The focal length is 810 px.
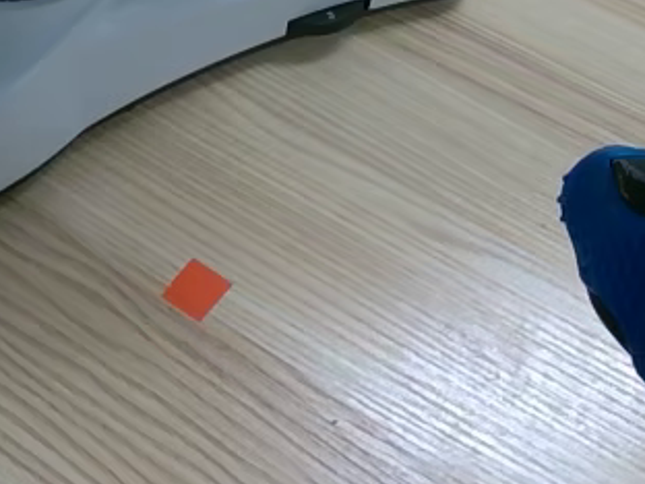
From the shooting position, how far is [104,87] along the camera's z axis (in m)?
0.305

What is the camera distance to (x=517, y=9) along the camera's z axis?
40.9 centimetres

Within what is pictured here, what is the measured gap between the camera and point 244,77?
1.199 ft

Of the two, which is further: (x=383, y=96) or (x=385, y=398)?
(x=383, y=96)

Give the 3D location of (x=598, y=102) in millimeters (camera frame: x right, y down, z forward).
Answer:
(133, -67, 385)

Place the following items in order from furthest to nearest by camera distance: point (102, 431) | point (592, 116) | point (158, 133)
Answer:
point (592, 116) → point (158, 133) → point (102, 431)

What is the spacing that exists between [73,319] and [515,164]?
7.81 inches

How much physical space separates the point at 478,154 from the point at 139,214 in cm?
15.0

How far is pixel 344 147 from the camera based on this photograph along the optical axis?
1.160ft

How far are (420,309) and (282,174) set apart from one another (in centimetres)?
8.1

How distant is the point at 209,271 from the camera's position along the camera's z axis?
1.046 feet

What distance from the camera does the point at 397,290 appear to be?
32.5 cm

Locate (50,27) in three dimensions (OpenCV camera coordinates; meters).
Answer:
(-0.096, -0.075, 0.278)

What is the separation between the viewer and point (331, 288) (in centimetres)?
32.2

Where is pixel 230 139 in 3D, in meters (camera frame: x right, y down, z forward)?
(-0.040, -0.045, 0.349)

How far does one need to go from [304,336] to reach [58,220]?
107 mm

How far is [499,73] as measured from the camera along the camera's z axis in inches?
15.20

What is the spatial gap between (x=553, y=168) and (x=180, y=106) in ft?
0.553

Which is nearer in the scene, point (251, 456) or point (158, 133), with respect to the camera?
point (251, 456)

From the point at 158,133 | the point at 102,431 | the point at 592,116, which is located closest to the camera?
the point at 102,431

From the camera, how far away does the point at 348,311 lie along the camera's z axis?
1.046ft

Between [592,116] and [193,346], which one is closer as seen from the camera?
[193,346]

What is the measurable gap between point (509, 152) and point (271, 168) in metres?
0.108
